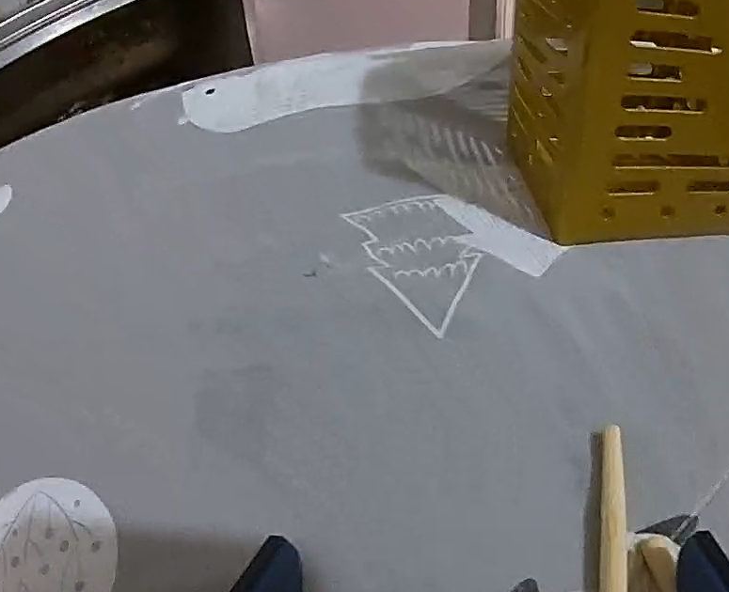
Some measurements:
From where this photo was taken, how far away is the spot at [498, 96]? Approximately 25.7 centimeters.
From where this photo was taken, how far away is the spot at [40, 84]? Approximately 76.3 centimeters.
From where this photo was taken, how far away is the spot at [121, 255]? Approximately 20.8 centimeters.
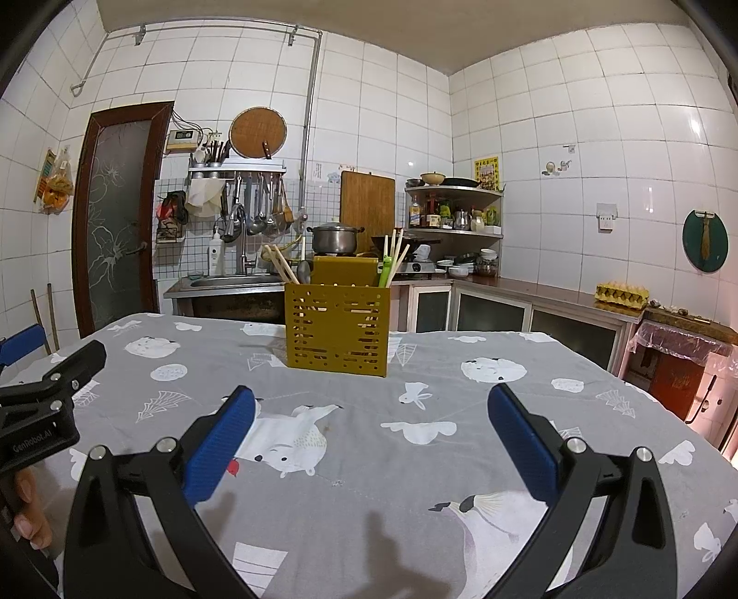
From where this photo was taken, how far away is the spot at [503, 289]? Approximately 135.6 centimeters.
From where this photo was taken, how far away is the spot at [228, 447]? Approximately 7.8 centimeters.
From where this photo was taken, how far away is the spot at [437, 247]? Approximately 220.8 centimeters.
